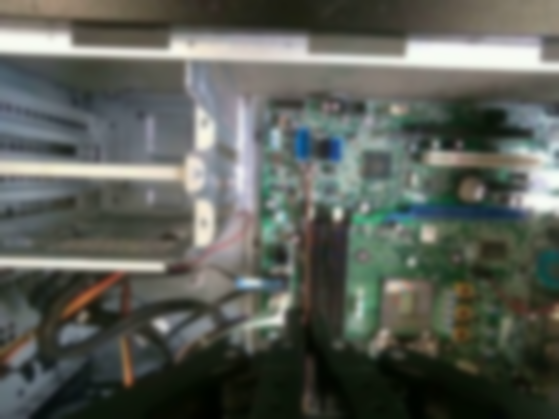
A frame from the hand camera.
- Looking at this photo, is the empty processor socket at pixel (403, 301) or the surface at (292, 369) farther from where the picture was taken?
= empty processor socket at pixel (403, 301)
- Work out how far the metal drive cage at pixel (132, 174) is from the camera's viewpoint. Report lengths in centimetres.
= 12.9
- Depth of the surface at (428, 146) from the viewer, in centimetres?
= 26.3
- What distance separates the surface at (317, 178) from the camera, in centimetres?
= 26.7
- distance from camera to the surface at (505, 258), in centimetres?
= 27.7
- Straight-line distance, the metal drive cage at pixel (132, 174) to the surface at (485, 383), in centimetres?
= 12.9
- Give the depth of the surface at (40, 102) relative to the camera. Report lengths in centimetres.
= 20.6
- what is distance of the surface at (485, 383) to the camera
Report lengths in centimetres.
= 8.7
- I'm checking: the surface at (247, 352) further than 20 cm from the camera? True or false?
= false
